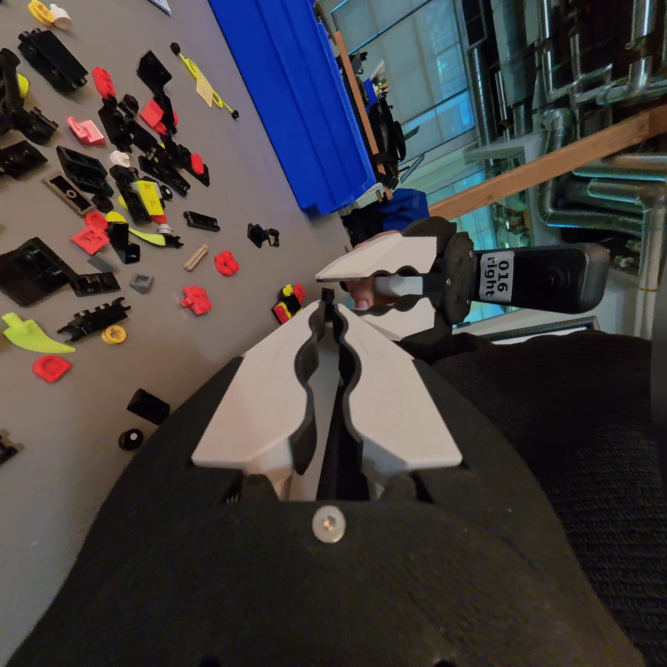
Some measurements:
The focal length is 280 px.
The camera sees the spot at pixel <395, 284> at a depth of 23.0 centimeters.
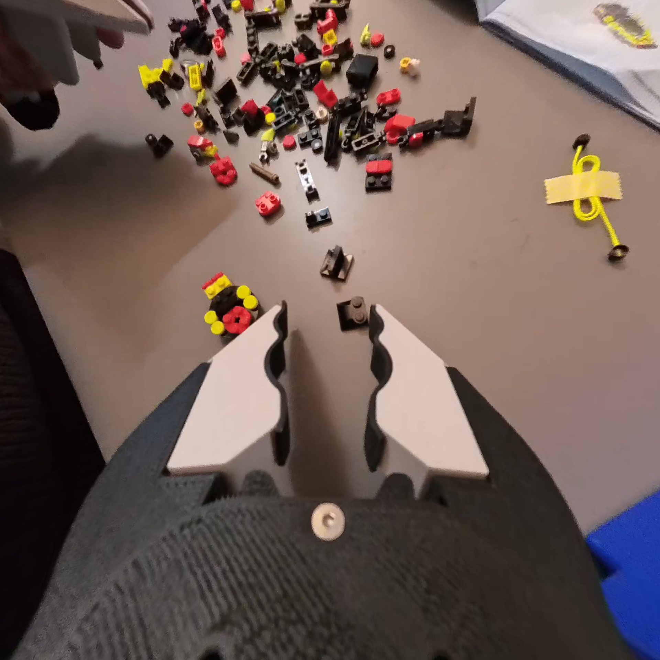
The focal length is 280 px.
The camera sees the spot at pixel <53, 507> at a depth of 15.2 centimeters.
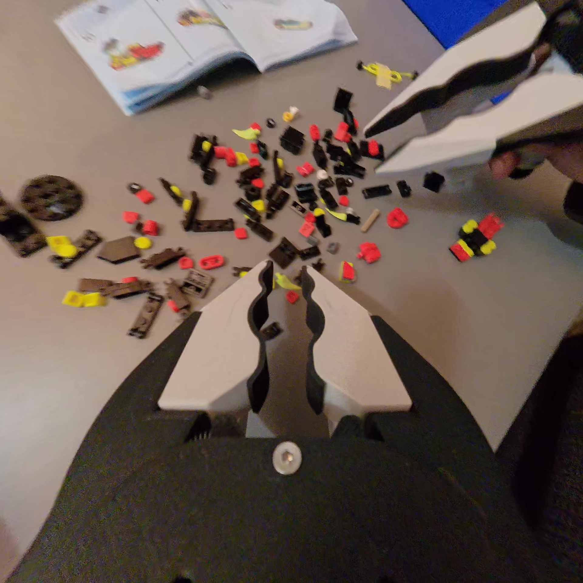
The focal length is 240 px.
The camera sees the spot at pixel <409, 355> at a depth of 7.8 centimeters.
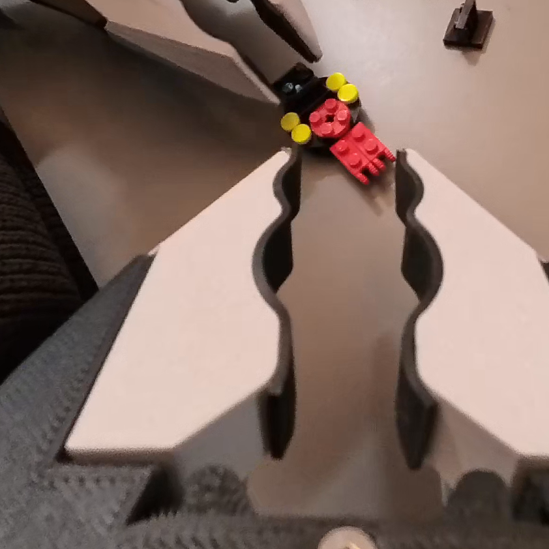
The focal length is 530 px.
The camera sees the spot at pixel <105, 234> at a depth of 24.4 centimeters.
